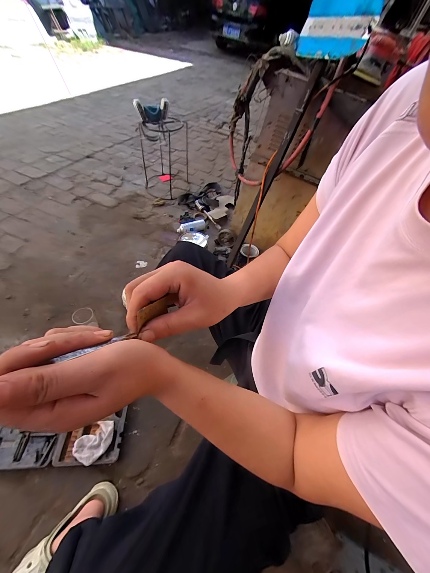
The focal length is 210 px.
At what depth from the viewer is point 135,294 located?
0.635 feet

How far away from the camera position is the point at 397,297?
155mm

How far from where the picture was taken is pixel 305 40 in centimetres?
68.4

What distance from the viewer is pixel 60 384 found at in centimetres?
12.9

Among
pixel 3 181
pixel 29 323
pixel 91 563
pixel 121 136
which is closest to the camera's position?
pixel 91 563

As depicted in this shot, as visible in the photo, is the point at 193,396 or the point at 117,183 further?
the point at 117,183

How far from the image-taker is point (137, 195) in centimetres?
156.5

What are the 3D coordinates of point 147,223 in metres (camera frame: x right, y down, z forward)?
(-0.445, -0.411, 1.406)

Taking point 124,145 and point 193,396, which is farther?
point 124,145

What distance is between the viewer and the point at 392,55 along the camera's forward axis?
668 millimetres

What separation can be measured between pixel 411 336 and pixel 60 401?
229mm

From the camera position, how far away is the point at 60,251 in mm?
1144

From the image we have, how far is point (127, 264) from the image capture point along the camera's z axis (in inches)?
46.01

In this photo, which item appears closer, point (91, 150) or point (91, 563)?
point (91, 563)

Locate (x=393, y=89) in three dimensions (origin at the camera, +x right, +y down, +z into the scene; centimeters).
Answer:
(17.1, -18.8, 20.6)

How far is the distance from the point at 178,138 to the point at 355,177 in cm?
249.0

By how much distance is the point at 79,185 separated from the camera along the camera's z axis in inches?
60.69

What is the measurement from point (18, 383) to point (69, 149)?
2.396 meters

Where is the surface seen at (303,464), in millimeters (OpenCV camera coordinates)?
(92, 186, 216)

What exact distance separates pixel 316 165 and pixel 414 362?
96.9 cm

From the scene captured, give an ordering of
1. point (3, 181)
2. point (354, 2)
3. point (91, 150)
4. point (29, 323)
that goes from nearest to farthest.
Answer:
point (354, 2) → point (29, 323) → point (3, 181) → point (91, 150)

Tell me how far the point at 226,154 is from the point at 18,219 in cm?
188.9

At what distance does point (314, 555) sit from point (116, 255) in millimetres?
1325
